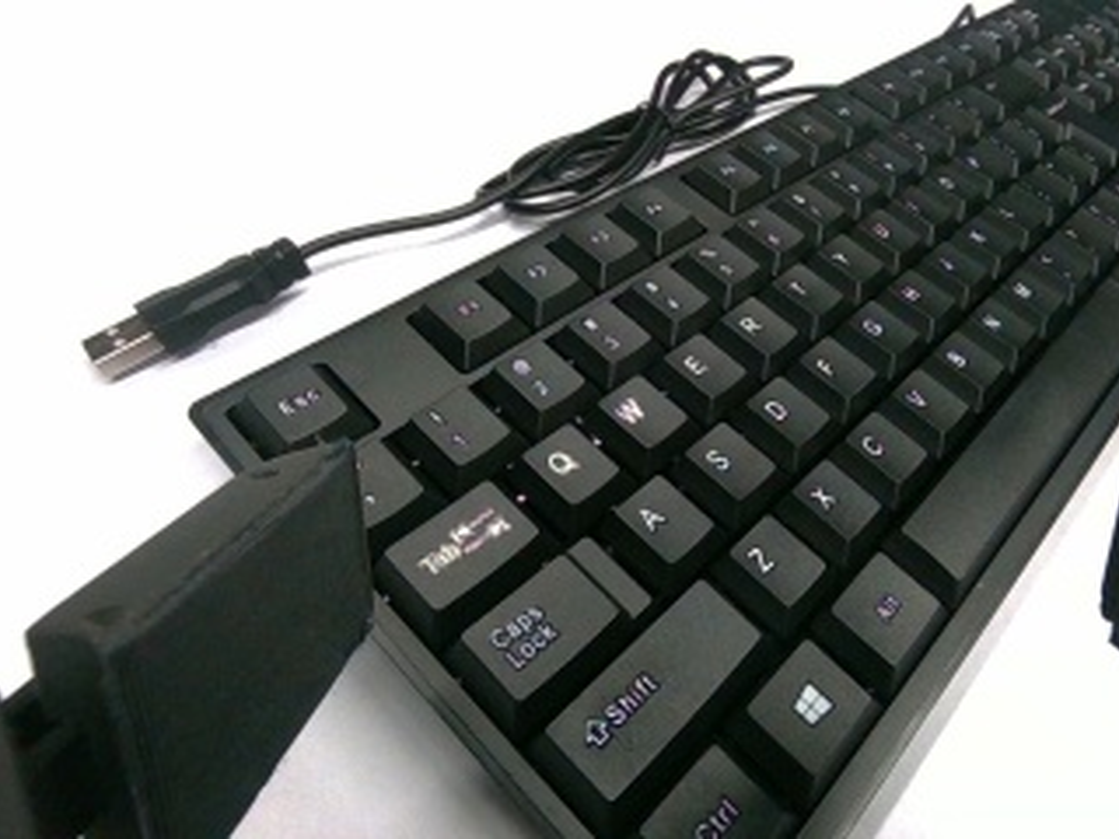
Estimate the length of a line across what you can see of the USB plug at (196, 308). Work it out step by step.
True span: about 1.2 cm
Endpoints: (184, 284), (209, 334)
Span in the image = sqrt((209 - 184)^2 + (334 - 284)^2) = 56 px
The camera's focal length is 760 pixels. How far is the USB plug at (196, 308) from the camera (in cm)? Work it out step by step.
Distance = focal length * true span / span in the image = 760 * 1.2 / 56 = 16.3 cm
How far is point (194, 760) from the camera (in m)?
0.060
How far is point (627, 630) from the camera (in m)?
0.126
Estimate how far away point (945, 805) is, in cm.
13.0
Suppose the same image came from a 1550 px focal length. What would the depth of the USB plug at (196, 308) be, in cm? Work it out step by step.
Distance = focal length * true span / span in the image = 1550 * 1.2 / 56 = 33.2 cm
